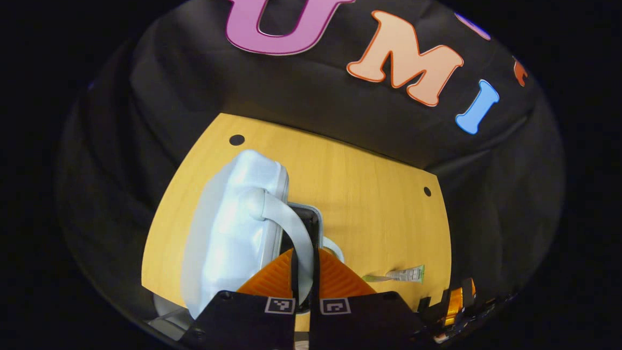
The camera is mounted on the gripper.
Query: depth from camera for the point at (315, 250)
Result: 122mm
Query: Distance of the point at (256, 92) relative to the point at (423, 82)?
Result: 502mm
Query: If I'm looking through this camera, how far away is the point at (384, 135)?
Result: 571mm
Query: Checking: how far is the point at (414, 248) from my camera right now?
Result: 476mm
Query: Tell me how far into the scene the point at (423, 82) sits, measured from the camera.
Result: 342mm
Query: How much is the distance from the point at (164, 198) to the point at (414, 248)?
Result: 820mm
